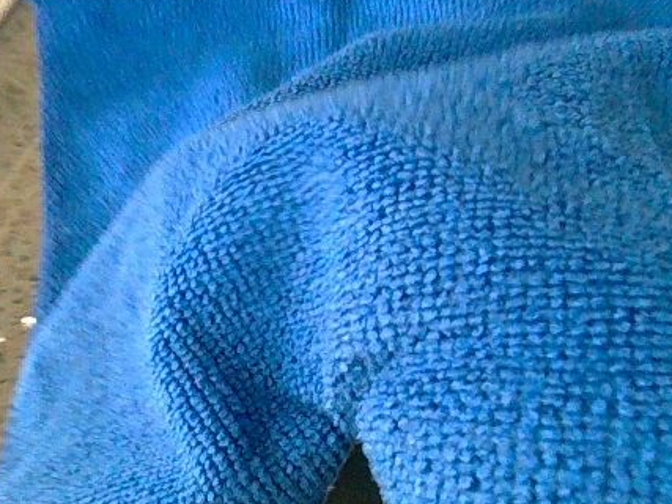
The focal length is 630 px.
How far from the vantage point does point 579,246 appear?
6.3 centimetres

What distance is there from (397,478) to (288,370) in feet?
0.081

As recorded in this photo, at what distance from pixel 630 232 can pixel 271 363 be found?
47mm

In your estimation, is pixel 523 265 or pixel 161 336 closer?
pixel 523 265

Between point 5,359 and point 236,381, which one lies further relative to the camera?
point 5,359

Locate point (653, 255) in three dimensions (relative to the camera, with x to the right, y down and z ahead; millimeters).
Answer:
(32, 0, 63)

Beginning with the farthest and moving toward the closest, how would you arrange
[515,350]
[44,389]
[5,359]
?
[5,359] > [44,389] > [515,350]

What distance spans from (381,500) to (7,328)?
0.482 ft

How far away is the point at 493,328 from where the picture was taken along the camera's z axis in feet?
0.203

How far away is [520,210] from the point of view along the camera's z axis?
6.6 cm

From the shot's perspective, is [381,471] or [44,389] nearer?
[381,471]

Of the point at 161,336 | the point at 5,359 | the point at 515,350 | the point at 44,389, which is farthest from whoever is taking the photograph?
the point at 5,359

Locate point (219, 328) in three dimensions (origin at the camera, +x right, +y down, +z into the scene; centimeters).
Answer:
(-1.6, 1.1, 8.6)

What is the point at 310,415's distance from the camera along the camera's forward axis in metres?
0.084

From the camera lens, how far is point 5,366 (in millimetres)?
173

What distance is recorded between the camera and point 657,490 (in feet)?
0.178

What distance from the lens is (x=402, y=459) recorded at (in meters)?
0.063

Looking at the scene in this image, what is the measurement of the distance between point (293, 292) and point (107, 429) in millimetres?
48

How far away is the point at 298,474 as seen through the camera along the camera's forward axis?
8.3 cm

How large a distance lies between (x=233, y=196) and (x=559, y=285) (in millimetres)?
44

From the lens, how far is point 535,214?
0.215 feet

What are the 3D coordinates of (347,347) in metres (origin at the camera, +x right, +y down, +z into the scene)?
(0.001, 0.011, 0.072)

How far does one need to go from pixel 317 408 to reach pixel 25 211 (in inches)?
5.38
